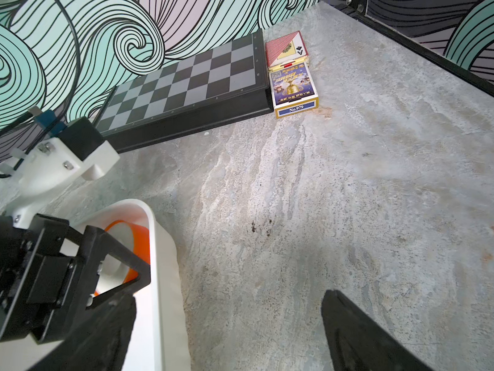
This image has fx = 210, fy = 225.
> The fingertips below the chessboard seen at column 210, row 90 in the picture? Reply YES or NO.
YES.
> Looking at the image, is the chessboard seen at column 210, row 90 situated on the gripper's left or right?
I'd say left.
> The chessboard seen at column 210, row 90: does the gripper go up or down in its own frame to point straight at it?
The gripper should go up.
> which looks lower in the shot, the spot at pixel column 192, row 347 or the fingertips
The spot at pixel column 192, row 347 is lower in the shot.
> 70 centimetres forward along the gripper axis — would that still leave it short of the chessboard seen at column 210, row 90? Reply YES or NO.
NO
